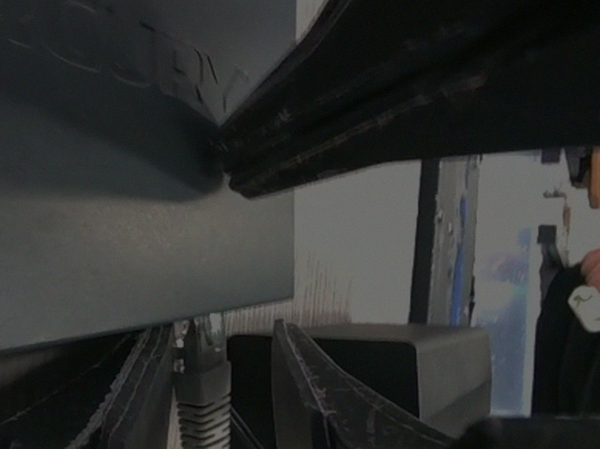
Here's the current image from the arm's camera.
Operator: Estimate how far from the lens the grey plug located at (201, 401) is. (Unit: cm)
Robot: 14.4 cm.
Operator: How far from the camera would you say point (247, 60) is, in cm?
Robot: 14.1 cm.
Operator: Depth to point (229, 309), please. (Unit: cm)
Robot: 13.1 cm.
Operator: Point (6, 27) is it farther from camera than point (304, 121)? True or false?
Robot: False.
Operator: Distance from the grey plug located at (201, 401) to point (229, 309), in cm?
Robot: 2.9 cm.
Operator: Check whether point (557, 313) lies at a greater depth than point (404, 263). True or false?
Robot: True.
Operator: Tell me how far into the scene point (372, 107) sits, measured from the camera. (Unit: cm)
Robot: 9.4 cm.
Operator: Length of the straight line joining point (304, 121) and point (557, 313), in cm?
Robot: 90.1 cm.
